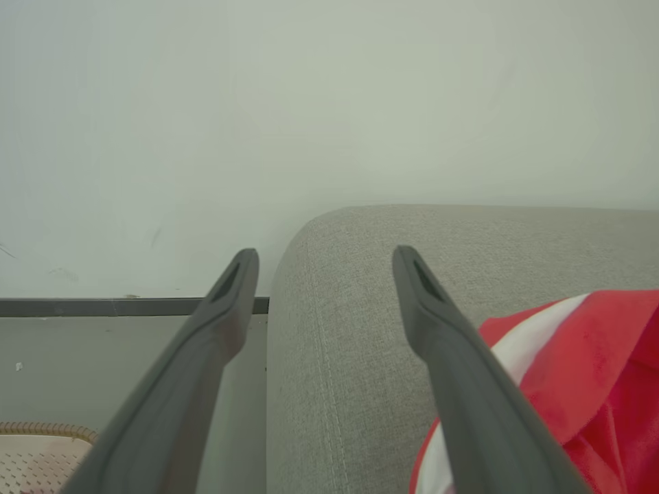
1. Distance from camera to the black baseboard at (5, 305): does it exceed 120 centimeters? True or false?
false
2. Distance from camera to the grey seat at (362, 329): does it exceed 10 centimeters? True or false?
true
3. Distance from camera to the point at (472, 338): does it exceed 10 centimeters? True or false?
false
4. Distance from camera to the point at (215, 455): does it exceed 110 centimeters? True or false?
false
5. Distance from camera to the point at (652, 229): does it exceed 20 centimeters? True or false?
true
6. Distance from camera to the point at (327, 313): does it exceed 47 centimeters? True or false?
false
